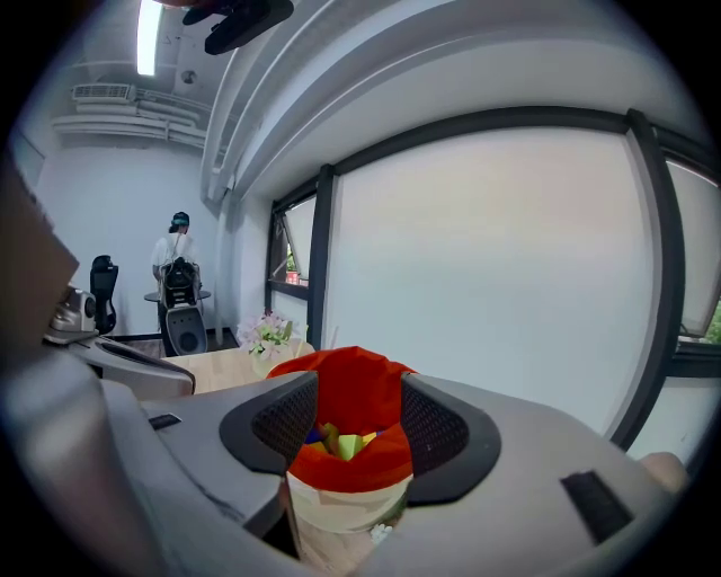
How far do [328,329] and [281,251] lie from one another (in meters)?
1.062

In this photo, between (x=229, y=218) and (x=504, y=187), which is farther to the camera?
(x=229, y=218)

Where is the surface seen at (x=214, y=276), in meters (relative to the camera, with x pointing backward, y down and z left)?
(-1.755, -0.140, 1.881)

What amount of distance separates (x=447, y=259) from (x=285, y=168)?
1.217m

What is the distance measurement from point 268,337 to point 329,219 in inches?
34.26

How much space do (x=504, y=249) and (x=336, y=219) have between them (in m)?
0.927

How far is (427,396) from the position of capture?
68 mm

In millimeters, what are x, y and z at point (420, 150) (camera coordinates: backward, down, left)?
(-670, -671, -286)

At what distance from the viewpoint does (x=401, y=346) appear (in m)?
0.751

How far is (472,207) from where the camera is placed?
1.809 ft

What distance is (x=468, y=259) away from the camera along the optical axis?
573 millimetres

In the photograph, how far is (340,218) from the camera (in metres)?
1.024

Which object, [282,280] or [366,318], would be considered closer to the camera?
[366,318]

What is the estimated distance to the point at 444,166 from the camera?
0.608m

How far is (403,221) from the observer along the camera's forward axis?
74.5cm

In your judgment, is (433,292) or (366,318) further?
(366,318)

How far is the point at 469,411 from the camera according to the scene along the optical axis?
49 millimetres

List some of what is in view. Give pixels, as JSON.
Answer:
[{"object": "person", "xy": [175, 243]}, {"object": "basket", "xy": [353, 469]}, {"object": "blocks", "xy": [344, 444]}]
